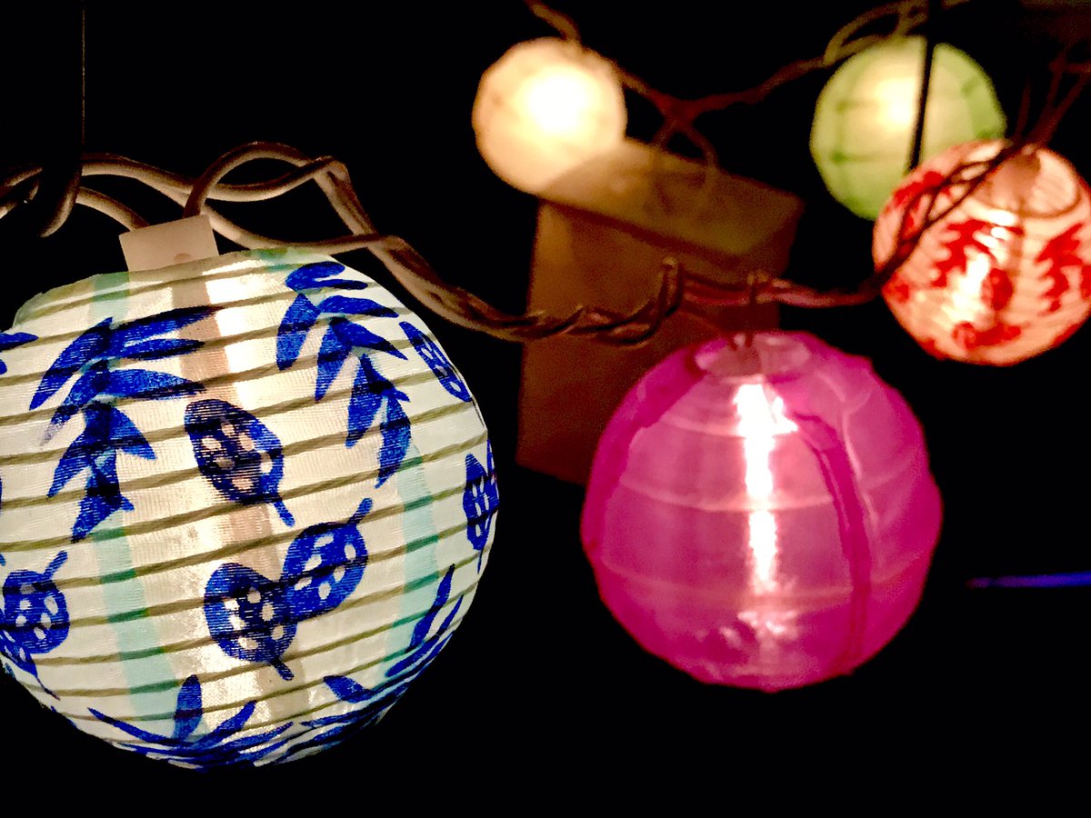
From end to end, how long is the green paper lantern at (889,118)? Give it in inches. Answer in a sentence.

At full length, the green paper lantern at (889,118) measures close to 3.0 in.

